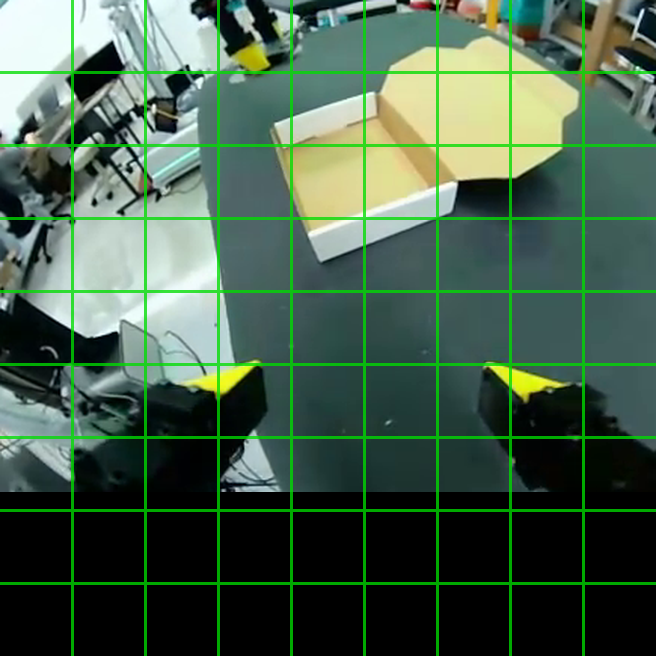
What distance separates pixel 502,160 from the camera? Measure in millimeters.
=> 247mm
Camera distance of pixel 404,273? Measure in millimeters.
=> 275mm
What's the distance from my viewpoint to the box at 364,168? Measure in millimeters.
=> 359mm
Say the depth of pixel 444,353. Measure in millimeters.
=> 227mm
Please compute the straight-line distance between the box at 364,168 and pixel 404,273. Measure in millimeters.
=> 146mm
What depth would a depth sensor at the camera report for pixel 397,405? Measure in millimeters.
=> 214mm
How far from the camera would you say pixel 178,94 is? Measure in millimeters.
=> 1734mm
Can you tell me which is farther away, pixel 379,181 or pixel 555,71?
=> pixel 555,71
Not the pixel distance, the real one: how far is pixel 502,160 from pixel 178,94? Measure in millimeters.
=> 2089mm
